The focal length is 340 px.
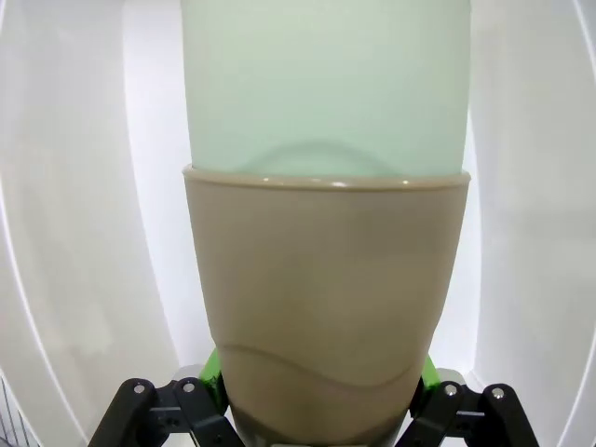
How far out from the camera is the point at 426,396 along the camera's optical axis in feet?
0.305

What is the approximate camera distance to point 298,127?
57 millimetres

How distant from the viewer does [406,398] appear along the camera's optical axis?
8.9cm

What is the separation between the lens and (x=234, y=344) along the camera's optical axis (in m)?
0.080

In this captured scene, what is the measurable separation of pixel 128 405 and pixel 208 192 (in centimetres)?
6.5

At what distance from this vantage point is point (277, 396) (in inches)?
3.15

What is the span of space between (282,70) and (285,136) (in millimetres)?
12

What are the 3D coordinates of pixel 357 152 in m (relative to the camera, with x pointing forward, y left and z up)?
(0.058, -0.011, 0.015)

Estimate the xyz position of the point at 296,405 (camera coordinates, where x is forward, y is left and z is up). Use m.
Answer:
(0.080, 0.001, -0.045)

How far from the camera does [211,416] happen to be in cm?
8.1

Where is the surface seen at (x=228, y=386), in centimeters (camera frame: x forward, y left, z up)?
(9.2, 2.1, -4.6)

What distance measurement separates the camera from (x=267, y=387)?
0.262 ft

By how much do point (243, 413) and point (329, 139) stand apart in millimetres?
83

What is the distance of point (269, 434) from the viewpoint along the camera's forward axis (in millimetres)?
90

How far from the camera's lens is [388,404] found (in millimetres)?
85
